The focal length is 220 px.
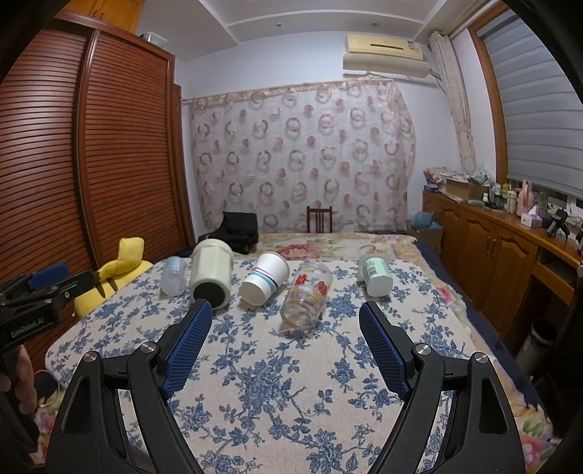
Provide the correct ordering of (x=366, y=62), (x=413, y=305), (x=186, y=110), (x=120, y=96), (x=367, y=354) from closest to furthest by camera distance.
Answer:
(x=367, y=354)
(x=413, y=305)
(x=120, y=96)
(x=366, y=62)
(x=186, y=110)

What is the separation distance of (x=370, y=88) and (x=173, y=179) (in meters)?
1.91

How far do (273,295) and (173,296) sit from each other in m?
0.20

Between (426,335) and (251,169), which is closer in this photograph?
(426,335)

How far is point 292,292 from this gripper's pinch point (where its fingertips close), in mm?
181

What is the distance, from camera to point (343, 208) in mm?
2116

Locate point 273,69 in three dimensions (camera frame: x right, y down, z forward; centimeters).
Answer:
(-11.8, -172.9, 176.0)

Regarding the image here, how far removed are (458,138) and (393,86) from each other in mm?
800

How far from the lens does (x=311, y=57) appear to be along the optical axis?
1661mm

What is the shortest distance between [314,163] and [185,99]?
162.2cm

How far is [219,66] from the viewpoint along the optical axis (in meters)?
1.81

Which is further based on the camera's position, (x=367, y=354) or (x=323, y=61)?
(x=323, y=61)

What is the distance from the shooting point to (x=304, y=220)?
221.2 centimetres

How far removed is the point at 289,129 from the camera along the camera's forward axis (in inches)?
76.81

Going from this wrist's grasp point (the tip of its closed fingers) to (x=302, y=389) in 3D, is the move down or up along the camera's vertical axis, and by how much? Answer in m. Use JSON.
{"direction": "down", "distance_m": 0.121}

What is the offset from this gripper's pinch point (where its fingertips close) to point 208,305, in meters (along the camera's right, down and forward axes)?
(-0.043, -0.002, -0.017)

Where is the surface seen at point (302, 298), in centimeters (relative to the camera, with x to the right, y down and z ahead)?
(2.3, 7.5, 29.3)

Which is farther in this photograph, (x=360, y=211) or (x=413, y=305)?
(x=360, y=211)

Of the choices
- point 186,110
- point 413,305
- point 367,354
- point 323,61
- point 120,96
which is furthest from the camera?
point 186,110

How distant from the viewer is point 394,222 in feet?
6.67

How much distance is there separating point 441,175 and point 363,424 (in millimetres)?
2055

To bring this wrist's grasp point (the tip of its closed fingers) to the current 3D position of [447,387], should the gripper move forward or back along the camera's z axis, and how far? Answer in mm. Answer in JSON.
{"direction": "back", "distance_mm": 75}

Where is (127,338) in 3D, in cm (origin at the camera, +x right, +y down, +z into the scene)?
(-25.2, 15.4, 26.6)

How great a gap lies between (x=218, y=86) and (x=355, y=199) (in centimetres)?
185.4

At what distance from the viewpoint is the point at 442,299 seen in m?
0.31

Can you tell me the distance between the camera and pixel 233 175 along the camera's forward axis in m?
2.16
